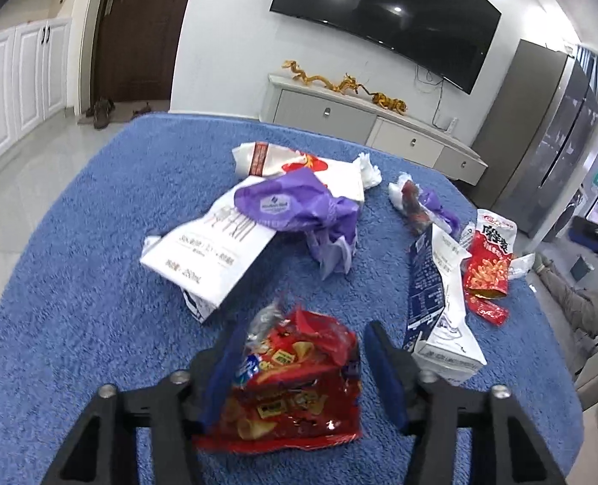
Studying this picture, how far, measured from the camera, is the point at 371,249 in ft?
0.764

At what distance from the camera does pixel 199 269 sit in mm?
128

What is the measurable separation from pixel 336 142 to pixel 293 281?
31.6 cm

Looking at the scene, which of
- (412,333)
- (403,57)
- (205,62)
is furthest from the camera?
(403,57)

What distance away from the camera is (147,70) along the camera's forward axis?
1572mm

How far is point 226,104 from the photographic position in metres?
1.471

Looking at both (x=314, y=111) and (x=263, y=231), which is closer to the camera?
(x=263, y=231)

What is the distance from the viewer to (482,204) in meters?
1.835

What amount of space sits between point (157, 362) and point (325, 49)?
1.741 m

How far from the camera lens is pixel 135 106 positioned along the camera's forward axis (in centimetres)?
165.3

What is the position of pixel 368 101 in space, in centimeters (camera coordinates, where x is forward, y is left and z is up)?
(148.8, -44.1, 92.3)

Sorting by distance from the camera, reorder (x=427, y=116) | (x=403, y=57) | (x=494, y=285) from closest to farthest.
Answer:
(x=494, y=285) → (x=403, y=57) → (x=427, y=116)

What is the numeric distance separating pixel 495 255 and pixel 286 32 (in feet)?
5.286

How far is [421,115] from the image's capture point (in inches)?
66.38

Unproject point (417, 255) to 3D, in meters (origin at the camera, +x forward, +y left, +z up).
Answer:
(0.212, -0.103, -0.010)

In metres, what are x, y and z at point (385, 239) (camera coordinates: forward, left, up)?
(0.253, -0.086, 0.004)

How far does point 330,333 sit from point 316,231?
0.280 feet

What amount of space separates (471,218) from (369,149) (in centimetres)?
22.0

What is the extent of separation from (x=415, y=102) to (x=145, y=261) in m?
2.050

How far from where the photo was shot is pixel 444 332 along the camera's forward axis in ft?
0.456

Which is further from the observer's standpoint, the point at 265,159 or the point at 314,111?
the point at 314,111

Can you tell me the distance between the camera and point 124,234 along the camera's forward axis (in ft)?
0.546

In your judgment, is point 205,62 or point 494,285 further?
point 205,62
